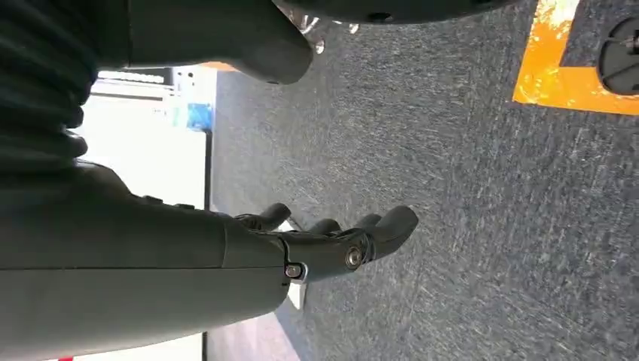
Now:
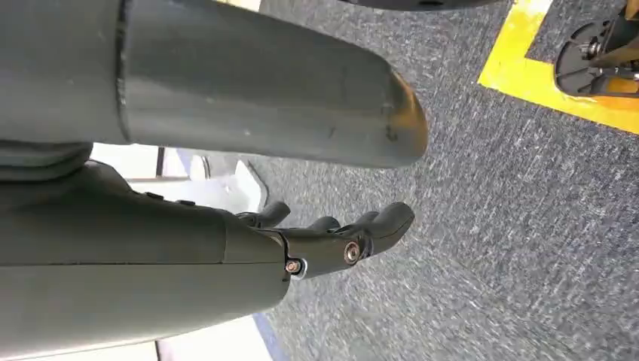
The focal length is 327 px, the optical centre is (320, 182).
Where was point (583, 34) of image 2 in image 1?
[623, 30]
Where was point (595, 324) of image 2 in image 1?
out of view
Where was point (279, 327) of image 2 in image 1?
out of view
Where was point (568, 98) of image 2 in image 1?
[623, 99]
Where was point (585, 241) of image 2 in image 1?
out of view
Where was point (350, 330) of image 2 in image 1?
out of view
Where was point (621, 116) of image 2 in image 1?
out of view
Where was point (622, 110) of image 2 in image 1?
out of view
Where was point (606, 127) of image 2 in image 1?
out of view
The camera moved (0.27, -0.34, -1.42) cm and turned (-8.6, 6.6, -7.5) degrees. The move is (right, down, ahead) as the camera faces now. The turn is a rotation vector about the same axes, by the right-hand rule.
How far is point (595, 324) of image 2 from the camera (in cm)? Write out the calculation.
Same point in image 1: out of view, so can't triangulate
Depth: about 36.9 cm
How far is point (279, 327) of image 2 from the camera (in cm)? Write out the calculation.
Same point in image 1: out of view, so can't triangulate
Depth: about 96.0 cm
